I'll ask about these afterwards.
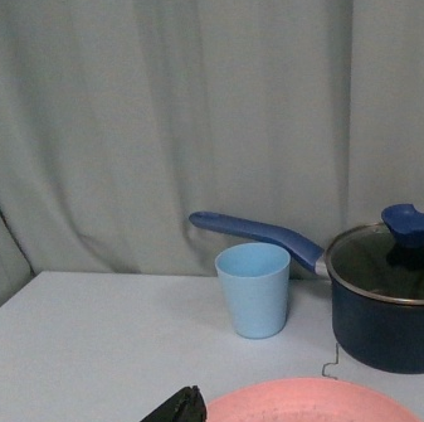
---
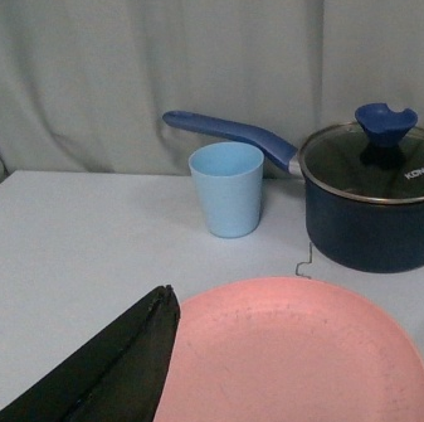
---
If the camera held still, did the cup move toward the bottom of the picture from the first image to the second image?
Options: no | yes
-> no
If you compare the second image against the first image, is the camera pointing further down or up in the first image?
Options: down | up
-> up
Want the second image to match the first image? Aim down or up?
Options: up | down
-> up
